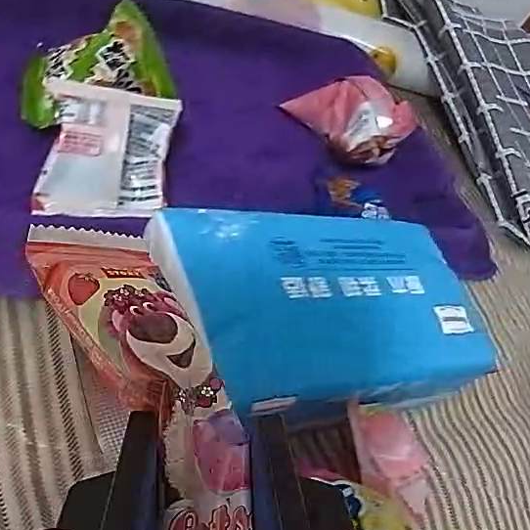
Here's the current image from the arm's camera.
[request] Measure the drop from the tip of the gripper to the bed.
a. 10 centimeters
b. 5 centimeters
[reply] a. 10 centimeters
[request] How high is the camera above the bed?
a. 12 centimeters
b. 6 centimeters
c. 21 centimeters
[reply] c. 21 centimeters
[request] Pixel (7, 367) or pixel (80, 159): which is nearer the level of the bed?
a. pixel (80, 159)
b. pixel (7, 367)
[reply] b. pixel (7, 367)
